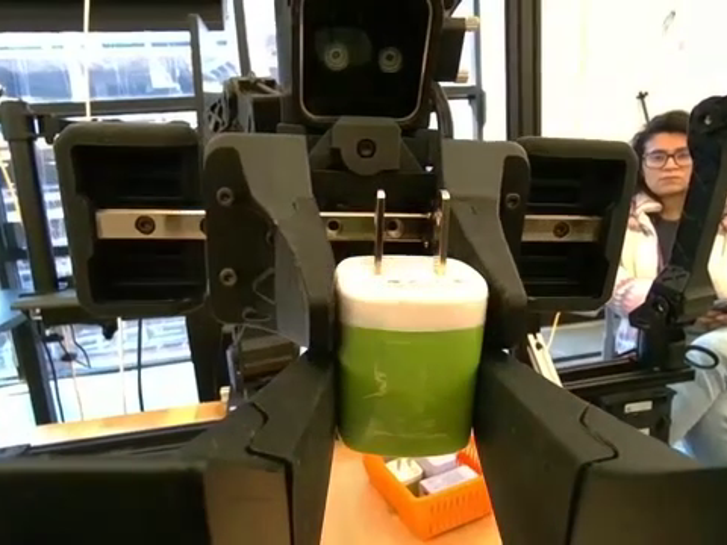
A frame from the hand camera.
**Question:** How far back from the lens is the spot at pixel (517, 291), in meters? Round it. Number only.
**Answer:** 0.10

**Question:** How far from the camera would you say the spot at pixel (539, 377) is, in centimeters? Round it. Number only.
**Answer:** 9

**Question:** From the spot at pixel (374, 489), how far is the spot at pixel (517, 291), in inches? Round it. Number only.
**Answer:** 20

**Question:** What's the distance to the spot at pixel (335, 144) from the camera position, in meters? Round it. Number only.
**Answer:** 0.17

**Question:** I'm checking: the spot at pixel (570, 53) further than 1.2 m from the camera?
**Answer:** yep

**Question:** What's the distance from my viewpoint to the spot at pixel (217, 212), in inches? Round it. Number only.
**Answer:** 6

